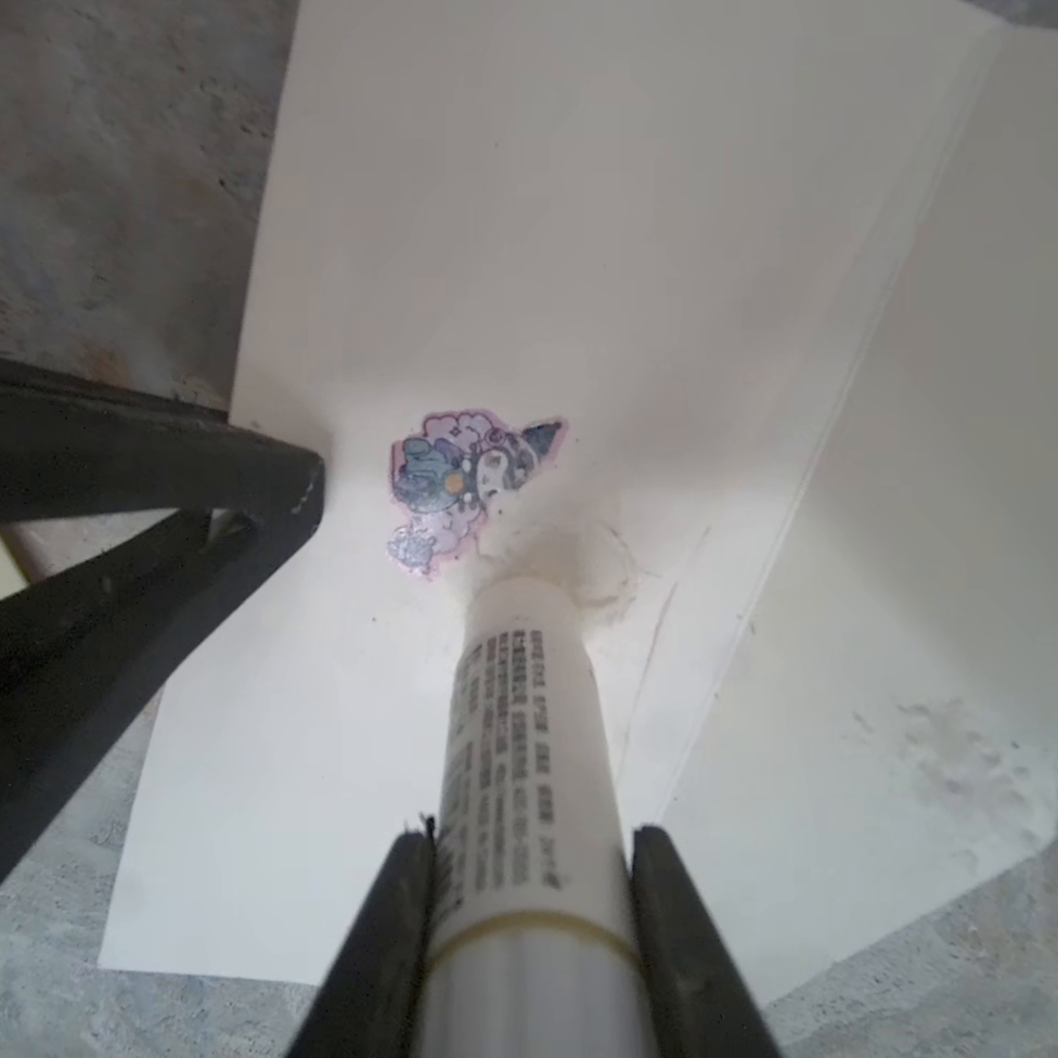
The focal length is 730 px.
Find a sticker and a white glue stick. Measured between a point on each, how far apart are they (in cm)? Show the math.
Sticker: pixel (467, 459), depth ≈ 14.0 cm
White glue stick: pixel (532, 979), depth ≈ 7.0 cm
Gap in the image plane ≈ 4.7 cm
Depth gap = 14.0 - 7.0 = 7.0 cm
Total distance = √(gap in the image plane² + depth gap²) = √(4.7² + 7.0²) = 8.4 cm
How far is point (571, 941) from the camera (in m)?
0.074
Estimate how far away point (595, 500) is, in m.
0.143
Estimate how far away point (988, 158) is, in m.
0.128
